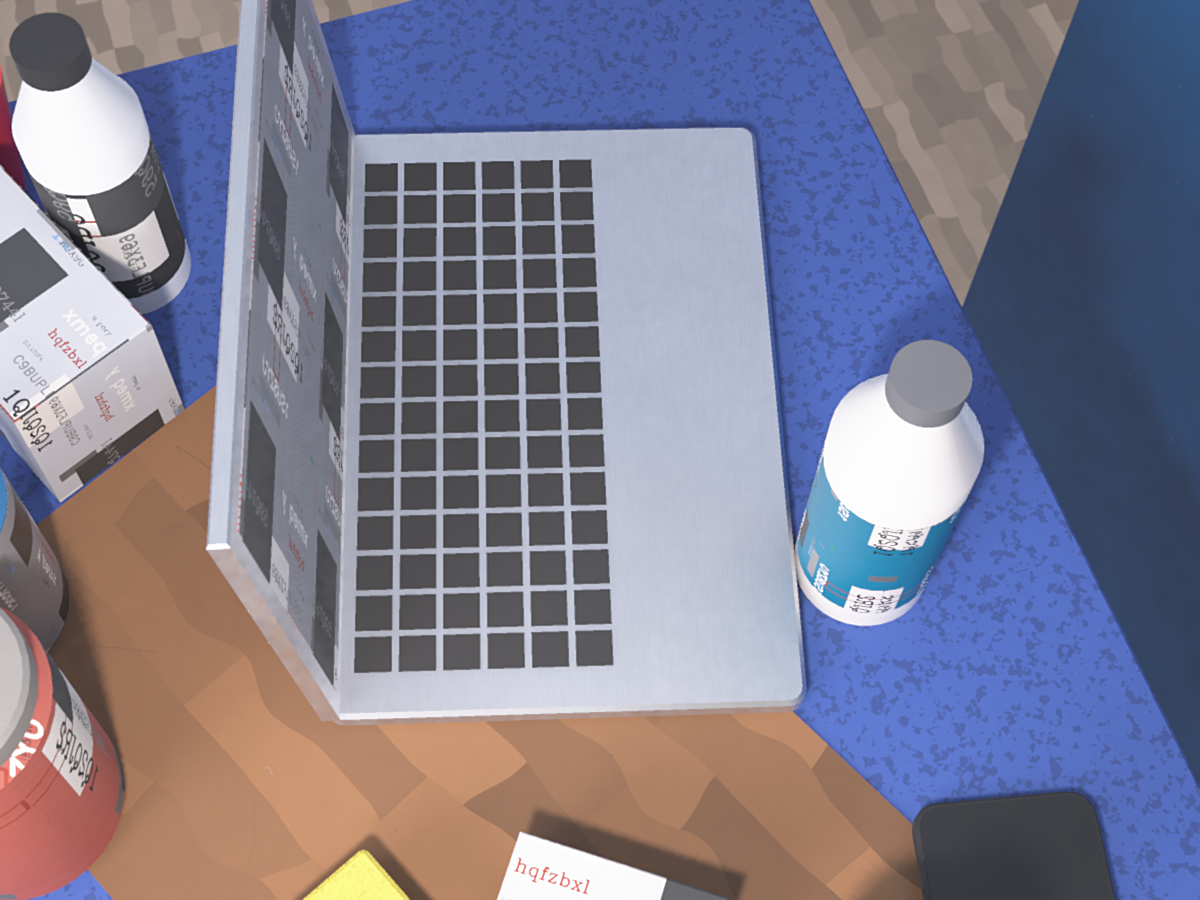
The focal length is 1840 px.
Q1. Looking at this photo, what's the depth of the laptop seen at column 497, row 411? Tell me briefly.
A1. Roughly 84.2 cm from the viewpoint.

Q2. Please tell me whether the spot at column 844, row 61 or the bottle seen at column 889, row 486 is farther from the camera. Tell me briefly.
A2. That's the spot at column 844, row 61.

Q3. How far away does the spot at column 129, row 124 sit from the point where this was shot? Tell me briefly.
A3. 77.7 cm.

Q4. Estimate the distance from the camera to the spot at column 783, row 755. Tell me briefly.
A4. It's 78.5 cm away.

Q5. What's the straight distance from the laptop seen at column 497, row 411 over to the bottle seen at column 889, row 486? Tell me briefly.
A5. 21.4 cm

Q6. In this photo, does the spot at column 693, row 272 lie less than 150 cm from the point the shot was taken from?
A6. yep

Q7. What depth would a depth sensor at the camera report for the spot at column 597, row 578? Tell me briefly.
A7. Looks like 80.6 cm.

